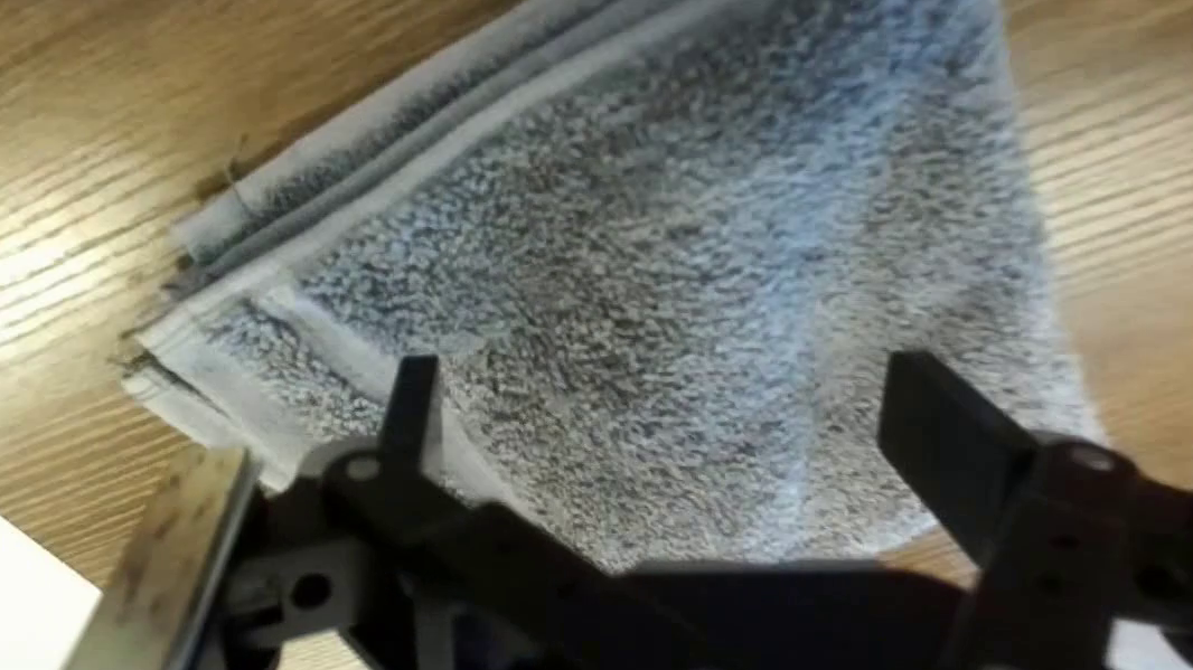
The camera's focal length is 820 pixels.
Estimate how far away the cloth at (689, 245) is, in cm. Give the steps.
Actual size ≈ 19.5 cm
Edge pixels: (135, 366), (1027, 172)
Size in pixels = √((1027 - 135)² + (366 - 172)²) = 913 px
Distance = focal length × actual size / size in pixels = 820 × 19.5 / 913 = 17.5 cm
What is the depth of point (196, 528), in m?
0.099
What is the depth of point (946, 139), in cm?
15.6
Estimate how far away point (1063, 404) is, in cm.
19.9
